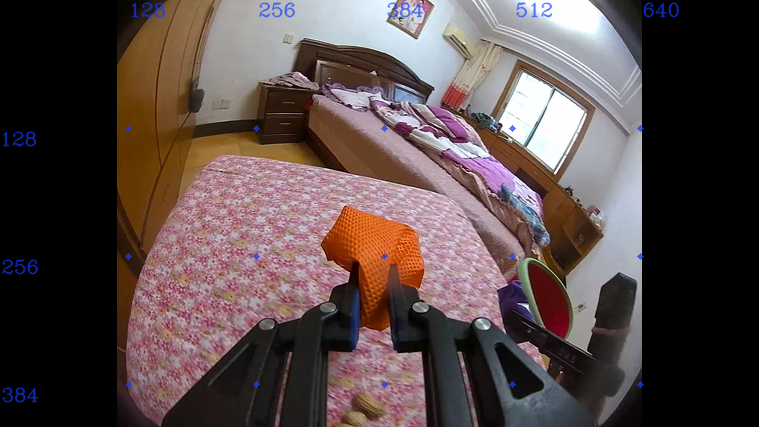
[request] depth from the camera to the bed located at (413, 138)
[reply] 1.19 metres.
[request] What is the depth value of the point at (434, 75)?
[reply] 2.46 metres.
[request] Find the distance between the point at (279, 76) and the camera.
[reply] 1.30 metres.
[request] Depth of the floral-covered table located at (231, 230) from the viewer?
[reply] 0.20 metres.
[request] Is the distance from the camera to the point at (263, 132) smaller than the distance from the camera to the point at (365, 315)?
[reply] No.
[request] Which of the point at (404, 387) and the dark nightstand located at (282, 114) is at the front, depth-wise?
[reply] The point at (404, 387).
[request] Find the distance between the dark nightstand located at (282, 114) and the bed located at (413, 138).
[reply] 1.09 metres.
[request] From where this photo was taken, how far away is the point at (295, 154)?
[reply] 1.50 metres.
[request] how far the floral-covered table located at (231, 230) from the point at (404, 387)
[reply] 0.26 metres.
